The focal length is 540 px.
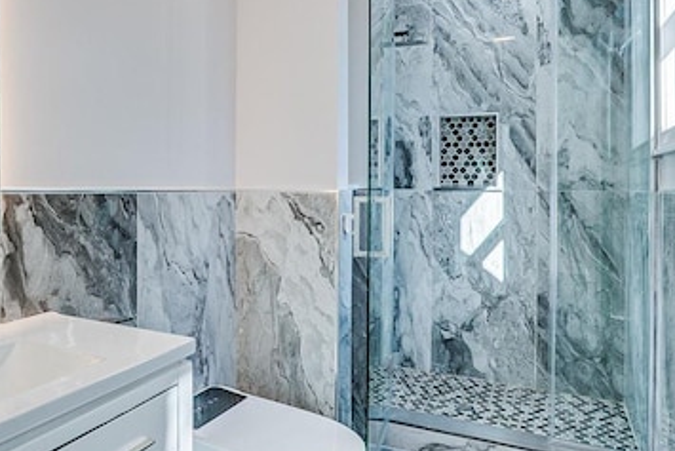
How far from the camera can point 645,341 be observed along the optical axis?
93.3 inches

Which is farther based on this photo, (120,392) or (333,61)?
(333,61)

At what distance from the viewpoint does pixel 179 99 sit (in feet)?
5.82

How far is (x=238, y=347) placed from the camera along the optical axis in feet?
6.99

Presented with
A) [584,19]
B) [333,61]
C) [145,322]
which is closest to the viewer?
[145,322]

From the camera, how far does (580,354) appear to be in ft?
9.98

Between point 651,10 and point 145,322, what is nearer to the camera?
point 145,322

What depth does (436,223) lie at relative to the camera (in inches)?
132

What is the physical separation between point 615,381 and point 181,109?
250cm

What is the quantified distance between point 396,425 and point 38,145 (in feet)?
7.07

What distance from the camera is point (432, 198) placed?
336cm

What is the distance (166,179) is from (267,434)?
835 millimetres

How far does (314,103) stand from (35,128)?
1.01 meters

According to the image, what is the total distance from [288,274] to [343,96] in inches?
27.6

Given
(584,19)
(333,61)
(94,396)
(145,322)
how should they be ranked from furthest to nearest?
1. (584,19)
2. (333,61)
3. (145,322)
4. (94,396)

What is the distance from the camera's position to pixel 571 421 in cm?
278

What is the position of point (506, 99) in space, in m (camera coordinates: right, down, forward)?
(0.94, -0.72, 3.16)

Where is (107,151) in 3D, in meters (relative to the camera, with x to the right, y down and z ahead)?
(-0.66, -0.21, 1.47)

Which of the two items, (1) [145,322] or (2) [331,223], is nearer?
(1) [145,322]

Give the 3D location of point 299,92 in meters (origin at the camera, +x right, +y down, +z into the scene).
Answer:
(-0.15, -0.51, 2.00)

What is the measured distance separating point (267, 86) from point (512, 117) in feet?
5.44

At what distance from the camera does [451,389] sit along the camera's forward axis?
3168 mm

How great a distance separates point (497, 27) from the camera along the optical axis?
123 inches
